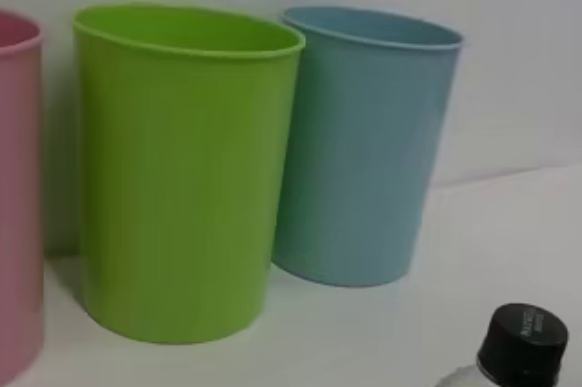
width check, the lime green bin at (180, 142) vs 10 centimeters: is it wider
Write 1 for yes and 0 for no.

1

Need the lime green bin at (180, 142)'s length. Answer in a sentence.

At full length, the lime green bin at (180, 142) measures close to 26.4 centimeters.

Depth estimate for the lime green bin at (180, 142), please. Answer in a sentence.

The lime green bin at (180, 142) appears at a camera distance of 46.4 centimeters.

